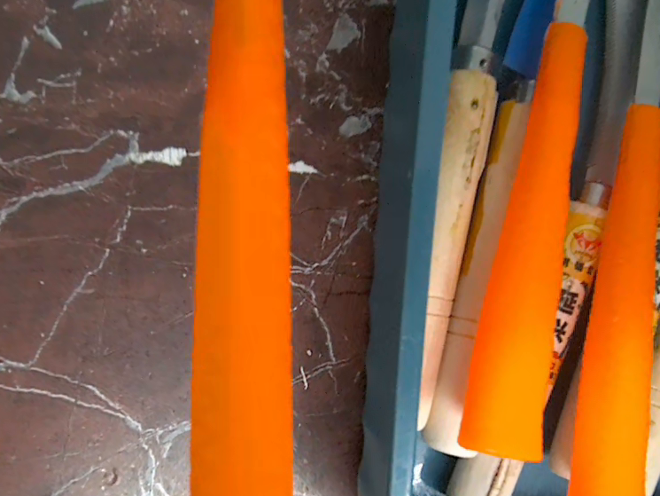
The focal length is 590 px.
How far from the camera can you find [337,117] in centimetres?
24.5

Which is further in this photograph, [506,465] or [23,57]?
[506,465]

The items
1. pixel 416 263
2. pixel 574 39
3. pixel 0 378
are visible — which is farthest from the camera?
pixel 574 39

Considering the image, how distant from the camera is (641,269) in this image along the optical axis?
9.50 inches

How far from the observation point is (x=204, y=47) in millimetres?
229

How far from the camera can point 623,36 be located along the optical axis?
0.26 meters

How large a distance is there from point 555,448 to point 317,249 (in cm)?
12.9

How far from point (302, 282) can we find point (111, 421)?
93 millimetres

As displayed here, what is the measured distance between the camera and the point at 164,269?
0.23 metres

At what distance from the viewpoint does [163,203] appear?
225 mm

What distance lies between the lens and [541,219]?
0.729ft

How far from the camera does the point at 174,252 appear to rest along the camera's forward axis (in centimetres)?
22.7

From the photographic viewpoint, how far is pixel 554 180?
226 millimetres

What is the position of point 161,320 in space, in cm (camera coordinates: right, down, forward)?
(-6.7, 2.7, 22.6)

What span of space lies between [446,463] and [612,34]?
0.17 metres

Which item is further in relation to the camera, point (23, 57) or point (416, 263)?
point (23, 57)

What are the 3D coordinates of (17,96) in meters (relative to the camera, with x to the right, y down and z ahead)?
(-0.112, -0.050, 0.208)

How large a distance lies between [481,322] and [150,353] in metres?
0.12

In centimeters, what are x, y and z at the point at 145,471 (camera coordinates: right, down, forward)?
(-7.5, 8.5, 22.5)

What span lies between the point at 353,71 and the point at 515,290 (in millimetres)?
99

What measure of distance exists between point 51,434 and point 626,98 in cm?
25.3

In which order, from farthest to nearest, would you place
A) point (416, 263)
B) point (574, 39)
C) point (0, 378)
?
point (574, 39), point (0, 378), point (416, 263)
